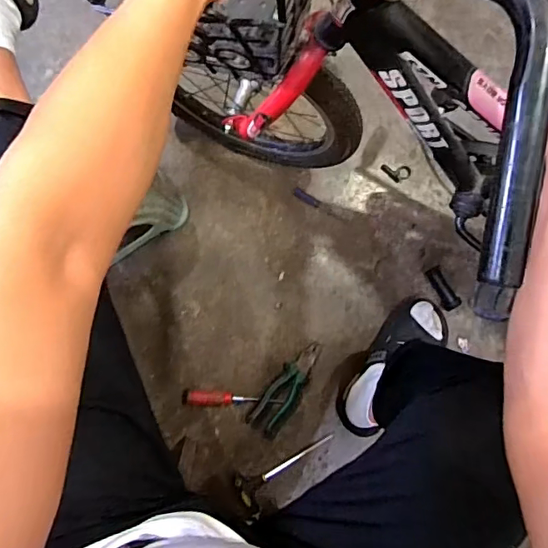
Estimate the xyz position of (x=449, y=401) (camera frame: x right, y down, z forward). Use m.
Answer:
(0.175, 0.127, 0.509)

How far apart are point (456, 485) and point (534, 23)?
15.37 inches

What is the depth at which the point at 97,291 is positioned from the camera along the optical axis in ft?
0.995

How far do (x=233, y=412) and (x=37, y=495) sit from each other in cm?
73.4

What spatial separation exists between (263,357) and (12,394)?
0.740m

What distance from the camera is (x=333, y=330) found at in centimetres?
95.8

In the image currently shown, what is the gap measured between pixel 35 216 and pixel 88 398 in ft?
1.267

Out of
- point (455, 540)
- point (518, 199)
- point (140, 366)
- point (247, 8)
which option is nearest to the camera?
point (518, 199)

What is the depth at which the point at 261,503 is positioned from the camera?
3.084 ft

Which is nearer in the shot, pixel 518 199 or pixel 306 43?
pixel 518 199

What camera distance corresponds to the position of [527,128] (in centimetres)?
24.8

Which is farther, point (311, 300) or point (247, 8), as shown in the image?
point (311, 300)

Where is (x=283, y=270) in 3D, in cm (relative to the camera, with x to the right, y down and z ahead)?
(1.8, -0.8, 97.3)

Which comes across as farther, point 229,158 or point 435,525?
point 229,158

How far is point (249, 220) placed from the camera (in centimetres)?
96.2

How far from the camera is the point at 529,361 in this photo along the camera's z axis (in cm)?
39.3

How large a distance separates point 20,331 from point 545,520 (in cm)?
35.4

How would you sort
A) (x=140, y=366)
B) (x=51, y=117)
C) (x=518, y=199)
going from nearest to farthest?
1. (x=518, y=199)
2. (x=51, y=117)
3. (x=140, y=366)

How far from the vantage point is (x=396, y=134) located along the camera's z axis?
96.4 cm

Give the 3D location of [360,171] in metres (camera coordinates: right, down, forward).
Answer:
(0.169, -0.204, 0.978)

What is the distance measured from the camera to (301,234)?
0.967 m

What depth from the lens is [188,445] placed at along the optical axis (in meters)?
0.884

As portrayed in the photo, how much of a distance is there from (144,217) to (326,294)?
0.372 meters
